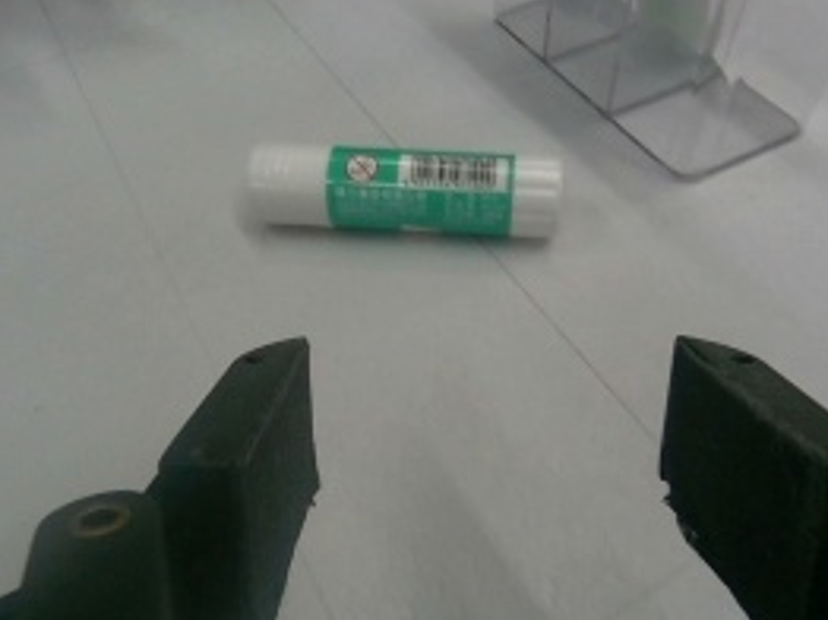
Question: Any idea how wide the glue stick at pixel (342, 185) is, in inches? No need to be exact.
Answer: ~1 inch.

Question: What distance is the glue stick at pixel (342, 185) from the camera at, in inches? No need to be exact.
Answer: ~8 inches.

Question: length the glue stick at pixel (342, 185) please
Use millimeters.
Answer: ~94 millimeters.

